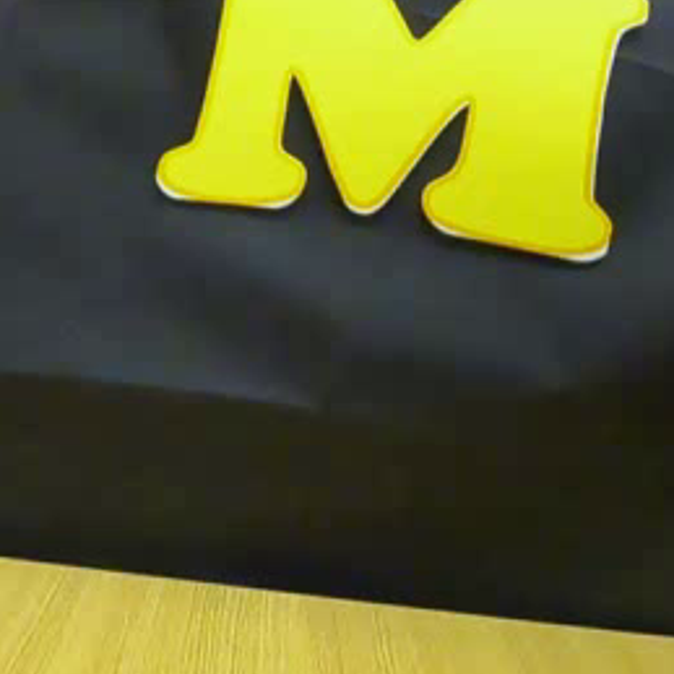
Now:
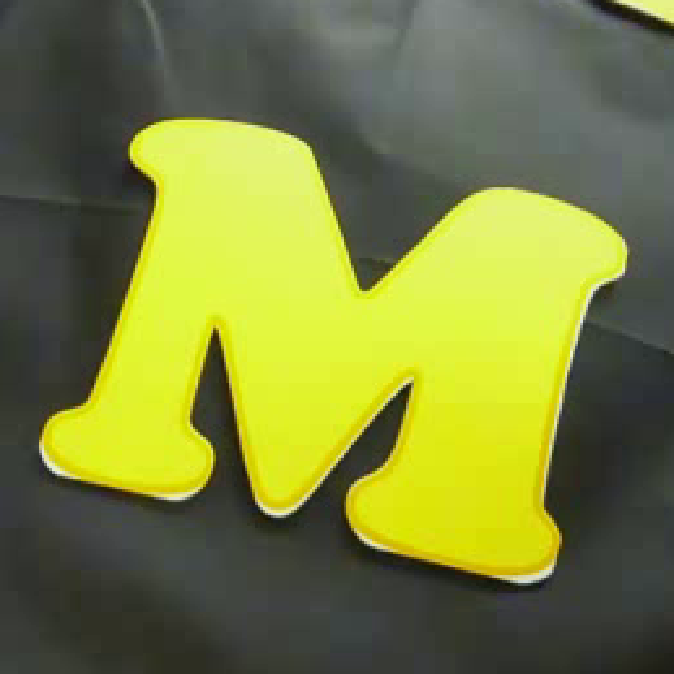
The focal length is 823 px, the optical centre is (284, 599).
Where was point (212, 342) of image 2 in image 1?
[291, 86]
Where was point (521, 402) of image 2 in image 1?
[566, 118]
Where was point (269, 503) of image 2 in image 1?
[356, 204]
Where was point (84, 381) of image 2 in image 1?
[187, 125]
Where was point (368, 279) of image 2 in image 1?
[419, 30]
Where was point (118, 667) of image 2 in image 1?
[244, 349]
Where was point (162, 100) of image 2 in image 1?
out of view
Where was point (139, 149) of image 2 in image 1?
out of view
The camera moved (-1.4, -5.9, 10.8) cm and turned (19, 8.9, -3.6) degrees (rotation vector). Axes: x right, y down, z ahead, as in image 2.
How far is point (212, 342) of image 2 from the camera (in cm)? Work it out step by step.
In image 1: (291, 86)
Lens distortion: too large to triangulate
Depth ≈ 47.4 cm
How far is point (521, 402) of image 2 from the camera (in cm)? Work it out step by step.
In image 1: (566, 118)
Lens distortion: too large to triangulate
Depth ≈ 49.8 cm
